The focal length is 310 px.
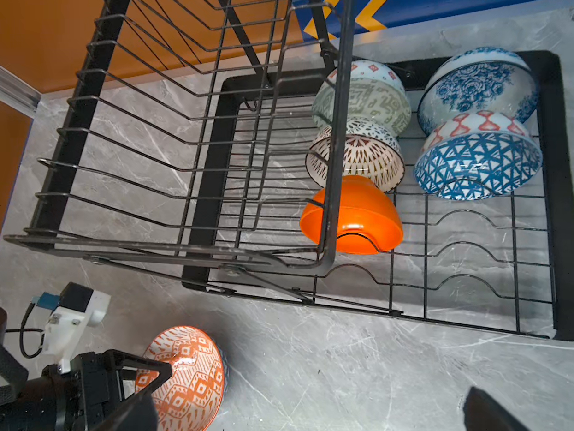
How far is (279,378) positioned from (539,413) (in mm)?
279

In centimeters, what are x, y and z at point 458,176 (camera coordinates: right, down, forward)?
(18.6, -4.0, 32.4)

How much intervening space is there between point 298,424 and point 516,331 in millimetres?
257

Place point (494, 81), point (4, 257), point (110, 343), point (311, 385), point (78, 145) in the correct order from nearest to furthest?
point (78, 145), point (494, 81), point (311, 385), point (110, 343), point (4, 257)

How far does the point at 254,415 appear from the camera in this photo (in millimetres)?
374

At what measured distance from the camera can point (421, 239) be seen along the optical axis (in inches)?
14.56

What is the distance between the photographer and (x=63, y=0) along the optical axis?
52.0 cm

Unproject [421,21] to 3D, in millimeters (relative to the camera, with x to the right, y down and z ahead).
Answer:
(211, -282, 482)

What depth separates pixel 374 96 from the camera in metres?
0.33

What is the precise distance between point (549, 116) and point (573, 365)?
0.793ft

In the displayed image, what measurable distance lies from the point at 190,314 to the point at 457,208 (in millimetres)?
379

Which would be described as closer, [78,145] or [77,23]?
[78,145]

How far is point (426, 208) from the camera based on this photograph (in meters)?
0.36

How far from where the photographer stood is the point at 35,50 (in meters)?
0.62

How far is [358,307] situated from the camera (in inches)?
14.67

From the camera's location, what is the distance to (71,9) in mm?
535

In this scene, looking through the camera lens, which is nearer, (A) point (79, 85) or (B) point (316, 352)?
(A) point (79, 85)

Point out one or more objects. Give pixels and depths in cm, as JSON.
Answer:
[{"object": "blue-floral bowl", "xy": [475, 86], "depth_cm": 31.8}, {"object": "dark-lattice bowl", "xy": [367, 157], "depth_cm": 33.1}, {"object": "plain orange bowl", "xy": [360, 219], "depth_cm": 30.5}, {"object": "dish rack", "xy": [567, 201], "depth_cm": 27.7}, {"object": "blue triangle bowl", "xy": [475, 166], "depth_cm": 30.6}, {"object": "pale-green bowl", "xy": [371, 99], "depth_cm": 33.1}]
